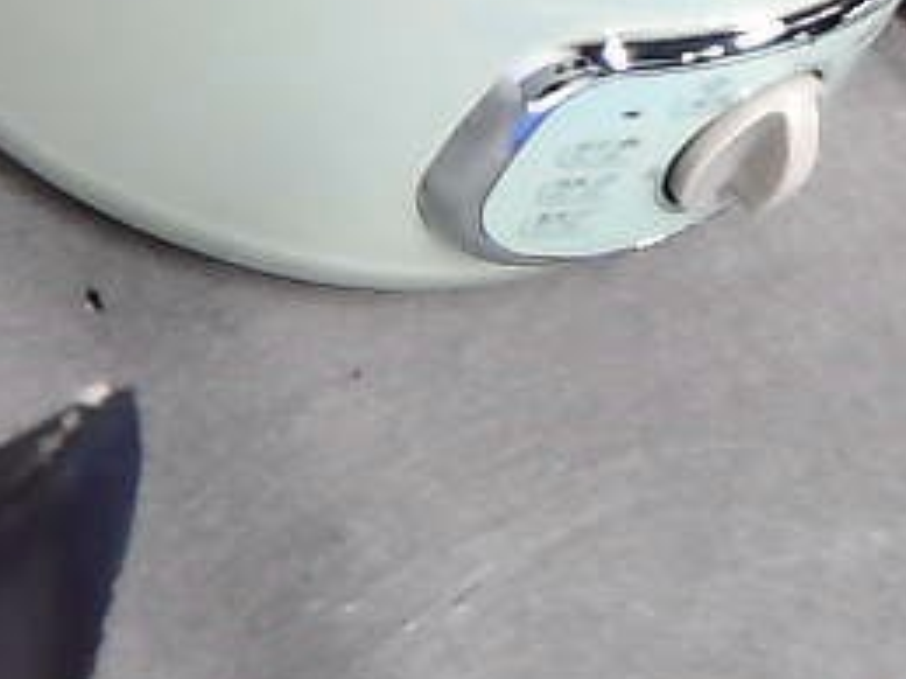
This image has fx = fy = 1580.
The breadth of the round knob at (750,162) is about 3.4 centimetres.
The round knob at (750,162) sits 32.5 centimetres from the camera.
